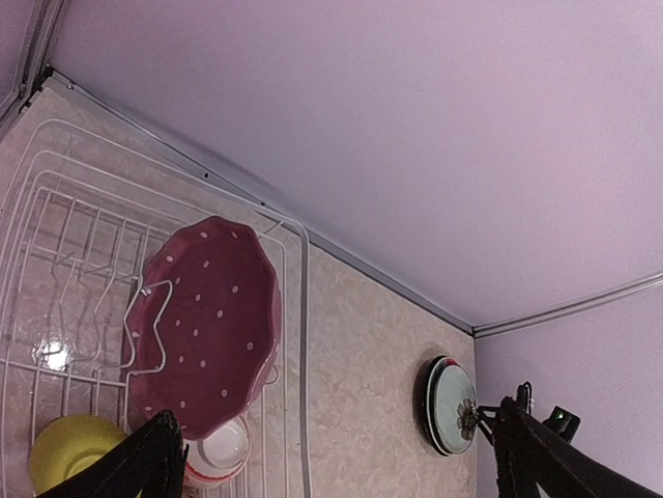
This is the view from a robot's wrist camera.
Input: Would turning the camera right swing it toward or away from the dish rack at pixel [90, 206]?
A: toward B: away from
Output: B
Input: If someone blew on the red plate at pixel [220, 324] from the side facing away from the middle of the photo, which way would it drift in the image, right or left?
A: right B: left
Output: A
